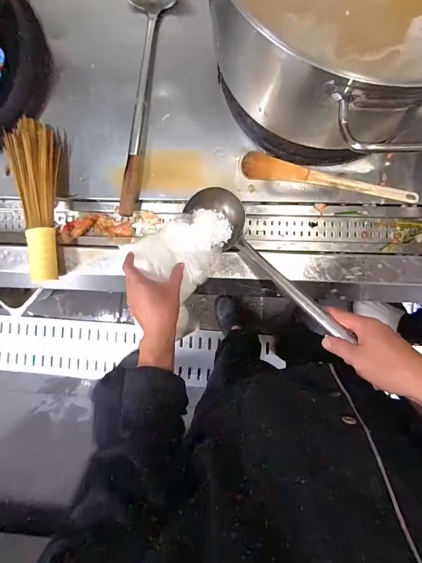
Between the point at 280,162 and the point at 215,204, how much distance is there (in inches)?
6.11

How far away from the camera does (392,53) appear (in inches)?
12.73

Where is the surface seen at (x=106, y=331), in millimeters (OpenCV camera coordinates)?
(-461, 212, 1429)

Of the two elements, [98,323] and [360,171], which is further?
[98,323]

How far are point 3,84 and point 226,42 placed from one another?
43.7 centimetres

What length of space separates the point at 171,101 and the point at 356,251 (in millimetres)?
476

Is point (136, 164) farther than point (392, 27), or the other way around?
point (136, 164)

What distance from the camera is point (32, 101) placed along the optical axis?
1.975 ft

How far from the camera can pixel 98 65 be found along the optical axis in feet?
2.017

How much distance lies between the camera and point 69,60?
2.002ft

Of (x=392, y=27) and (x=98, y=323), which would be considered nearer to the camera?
(x=392, y=27)

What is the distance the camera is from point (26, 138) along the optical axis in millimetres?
557

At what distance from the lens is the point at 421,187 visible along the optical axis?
0.598m

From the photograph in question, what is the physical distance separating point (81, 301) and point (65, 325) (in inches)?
5.16

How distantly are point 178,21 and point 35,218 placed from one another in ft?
1.566

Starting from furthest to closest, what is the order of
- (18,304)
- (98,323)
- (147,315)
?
(98,323)
(18,304)
(147,315)

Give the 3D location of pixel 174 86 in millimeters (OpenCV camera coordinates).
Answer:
(-74, -393, 601)

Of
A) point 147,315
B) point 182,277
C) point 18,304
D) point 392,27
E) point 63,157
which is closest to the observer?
point 392,27

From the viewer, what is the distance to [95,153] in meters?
0.645

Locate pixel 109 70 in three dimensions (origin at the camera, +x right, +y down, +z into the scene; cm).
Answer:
(-21.1, -44.1, 62.2)

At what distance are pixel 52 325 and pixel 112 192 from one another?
96.9 cm

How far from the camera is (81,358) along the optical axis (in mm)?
1445

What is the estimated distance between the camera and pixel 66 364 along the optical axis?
4.767ft
